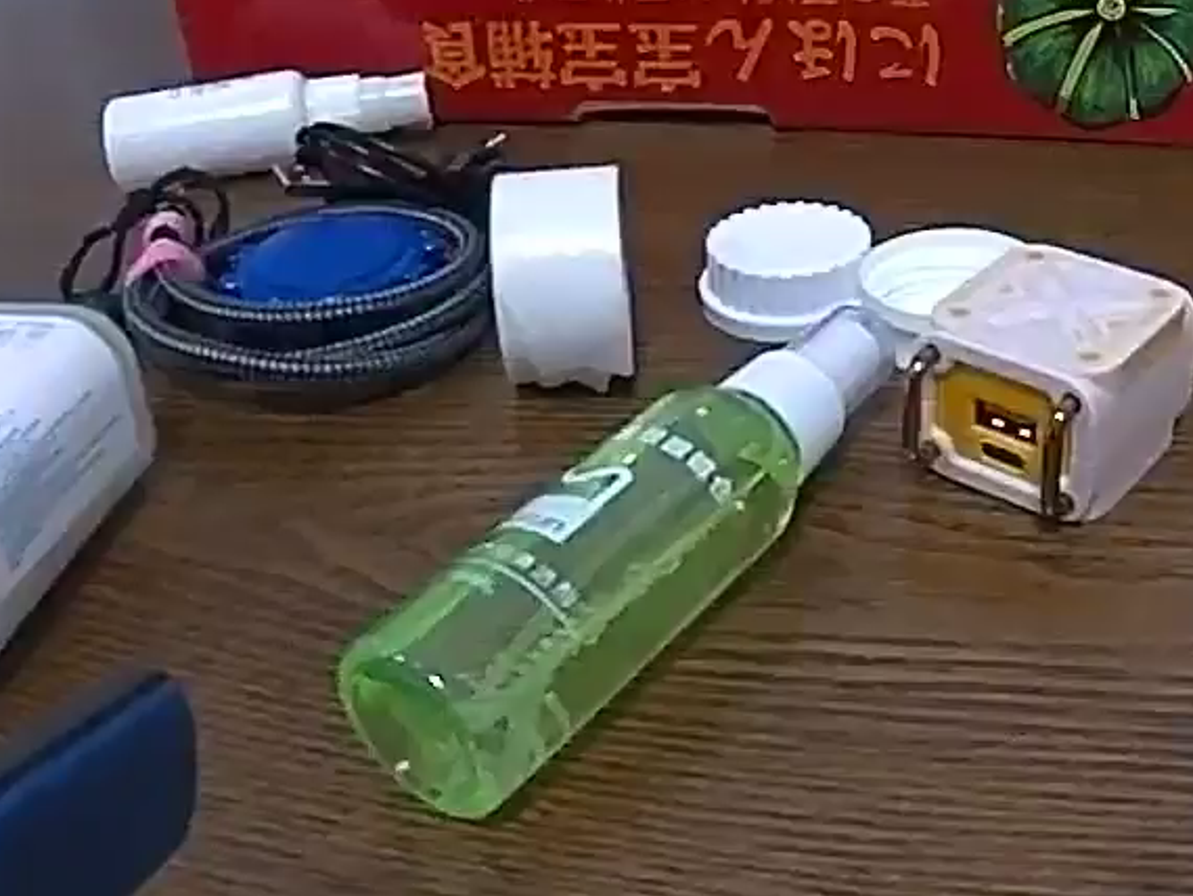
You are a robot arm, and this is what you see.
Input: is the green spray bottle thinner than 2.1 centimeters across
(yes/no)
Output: No
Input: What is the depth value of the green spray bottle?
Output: 23.5 centimeters
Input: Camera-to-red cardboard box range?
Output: 44.0 centimeters
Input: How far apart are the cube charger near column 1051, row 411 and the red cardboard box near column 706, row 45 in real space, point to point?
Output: 20.5 centimeters
